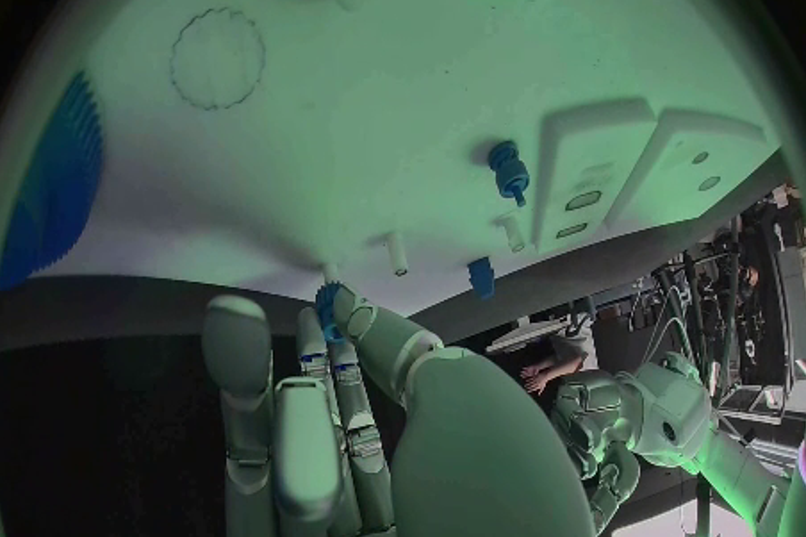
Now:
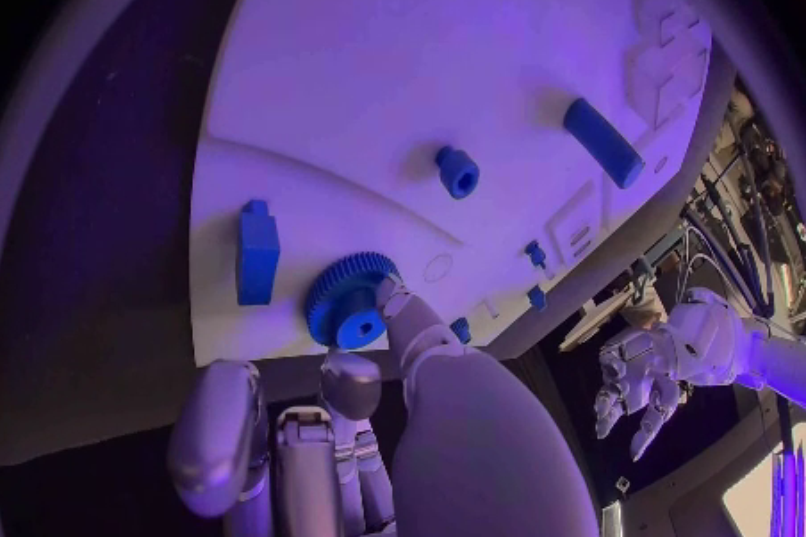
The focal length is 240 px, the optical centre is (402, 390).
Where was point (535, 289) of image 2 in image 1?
[479, 264]
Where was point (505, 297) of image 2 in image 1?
[430, 249]
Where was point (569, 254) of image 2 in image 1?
[553, 226]
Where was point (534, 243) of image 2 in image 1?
[511, 147]
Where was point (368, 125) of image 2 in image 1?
out of view
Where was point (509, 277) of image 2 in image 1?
[442, 205]
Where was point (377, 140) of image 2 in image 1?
out of view
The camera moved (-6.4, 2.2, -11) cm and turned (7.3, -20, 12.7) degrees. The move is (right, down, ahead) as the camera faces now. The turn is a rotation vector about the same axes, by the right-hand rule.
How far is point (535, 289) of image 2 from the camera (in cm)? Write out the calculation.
In image 1: (479, 264)
Lens distortion: too large to triangulate
Depth by eye ~ 26.4 cm
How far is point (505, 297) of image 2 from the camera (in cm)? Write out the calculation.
In image 1: (430, 249)
Lens distortion: too large to triangulate
Depth by eye ~ 25.2 cm
